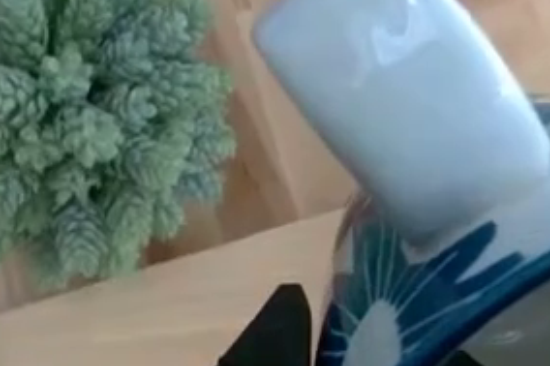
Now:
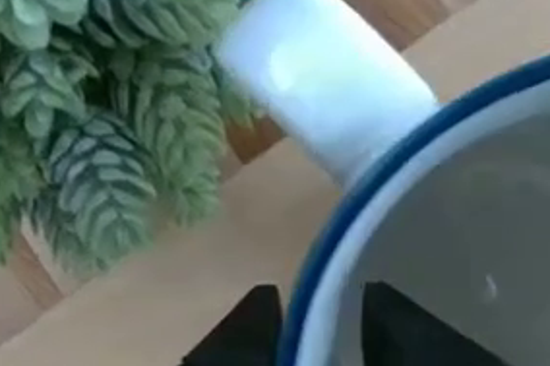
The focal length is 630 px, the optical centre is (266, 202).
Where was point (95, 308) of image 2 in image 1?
[27, 320]
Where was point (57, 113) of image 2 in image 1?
[73, 195]
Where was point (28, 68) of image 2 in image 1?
[70, 171]
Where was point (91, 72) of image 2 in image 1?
[97, 184]
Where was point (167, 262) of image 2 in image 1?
[84, 305]
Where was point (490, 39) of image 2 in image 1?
[307, 239]
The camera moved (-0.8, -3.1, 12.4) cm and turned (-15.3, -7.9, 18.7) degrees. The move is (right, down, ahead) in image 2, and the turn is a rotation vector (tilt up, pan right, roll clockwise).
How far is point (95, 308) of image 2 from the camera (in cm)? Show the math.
In image 1: (27, 320)
Lens distortion: small
Without the rotation = (27, 320) rotated by (15.3, 7.9, -18.7) degrees = (146, 204)
Parallax in y = 204 - 308 = -104 px
Pixels from centre = 204 - 202 = 2 px
Depth = (focal length * move down - pixels from centre * move ahead) / parallax = (630 * (-3.1) - 2 * 12.4) / (-104) = (-1953 - 24.8) / (-104) = -1977.8 / (-104) = 19.0 cm
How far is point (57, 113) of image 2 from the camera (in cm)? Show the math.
In image 1: (73, 195)
Lens distortion: small
Without the rotation = (73, 195) rotated by (15.3, 7.9, -18.7) degrees = (140, 77)
Parallax in x = 140 - 57 = 83 px
Pixels from centre = 140 - 266 = -126 px
Depth = (focal length * move right - pixels from centre * move ahead) / parallax = (630 * (-0.8) - (-126) * 12.4) / 83 = (-504 - (-1562.4)) / 83 = 1058.4 / 83 = 12.8 cm
